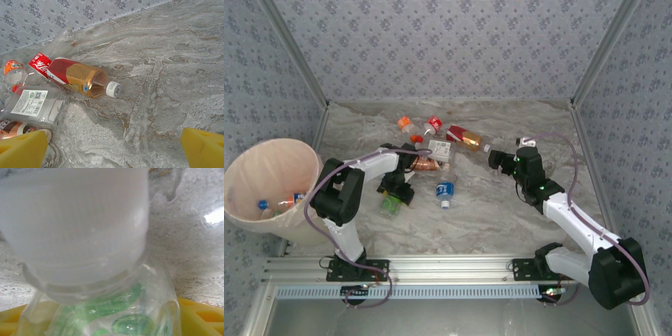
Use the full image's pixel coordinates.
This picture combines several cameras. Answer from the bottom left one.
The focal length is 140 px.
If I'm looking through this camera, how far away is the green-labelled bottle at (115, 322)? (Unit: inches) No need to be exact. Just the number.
3
